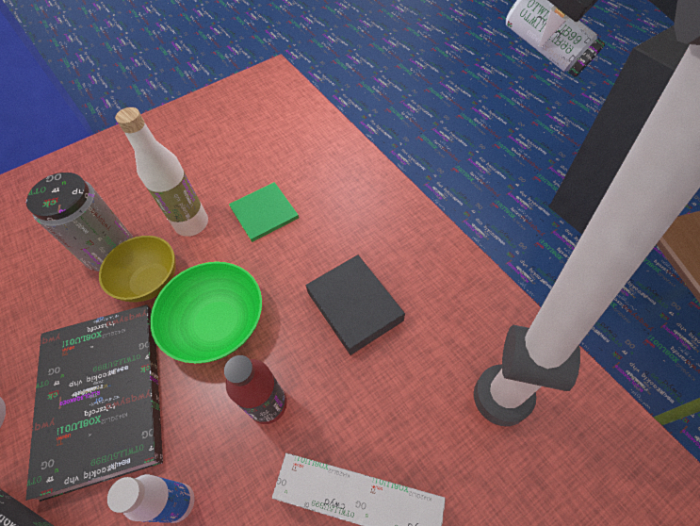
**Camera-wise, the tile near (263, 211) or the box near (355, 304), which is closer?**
The box

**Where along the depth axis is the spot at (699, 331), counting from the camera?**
1424 millimeters

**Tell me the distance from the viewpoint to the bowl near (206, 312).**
668 millimeters

